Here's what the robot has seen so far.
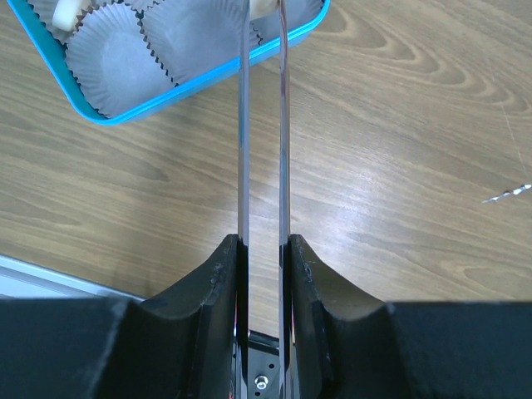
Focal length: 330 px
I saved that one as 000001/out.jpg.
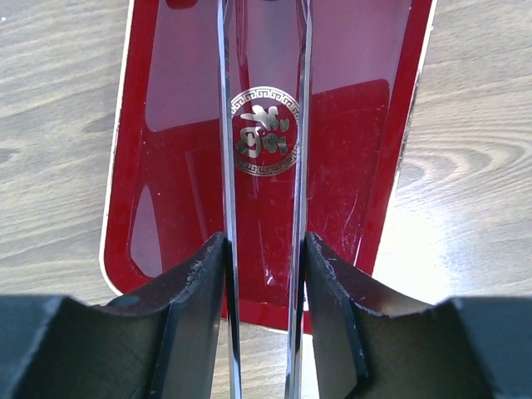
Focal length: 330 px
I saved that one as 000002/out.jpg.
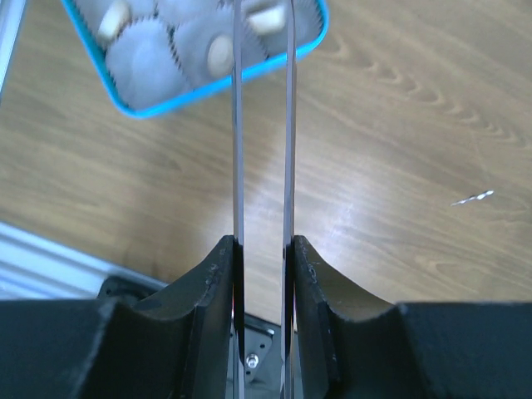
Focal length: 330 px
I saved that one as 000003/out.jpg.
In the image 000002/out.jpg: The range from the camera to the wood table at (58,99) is 0.209 m.
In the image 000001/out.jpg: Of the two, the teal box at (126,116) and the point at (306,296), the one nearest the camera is the point at (306,296).
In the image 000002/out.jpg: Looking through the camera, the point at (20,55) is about 0.207 m away.
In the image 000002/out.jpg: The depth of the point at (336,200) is 0.205 m.
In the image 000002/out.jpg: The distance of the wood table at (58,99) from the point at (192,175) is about 0.100 m.
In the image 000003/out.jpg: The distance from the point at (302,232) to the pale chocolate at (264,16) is 0.213 m.
